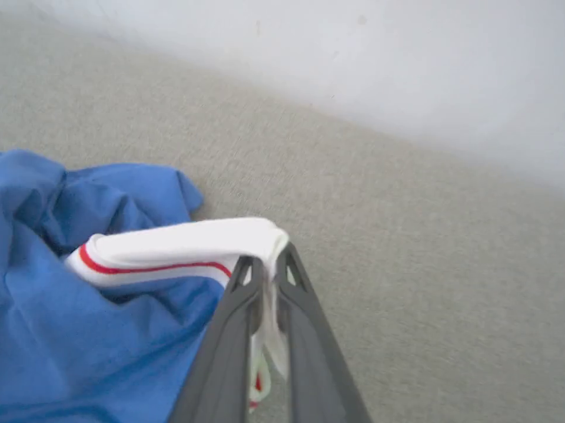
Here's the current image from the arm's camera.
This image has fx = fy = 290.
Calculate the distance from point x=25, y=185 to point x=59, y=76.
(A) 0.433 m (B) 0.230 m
B
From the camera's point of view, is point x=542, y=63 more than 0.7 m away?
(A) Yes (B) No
B
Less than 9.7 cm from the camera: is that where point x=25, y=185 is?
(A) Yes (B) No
B
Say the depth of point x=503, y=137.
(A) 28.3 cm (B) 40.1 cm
B
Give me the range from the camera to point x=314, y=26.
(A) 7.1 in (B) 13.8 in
B
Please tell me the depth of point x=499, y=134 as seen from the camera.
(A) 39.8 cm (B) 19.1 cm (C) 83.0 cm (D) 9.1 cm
A
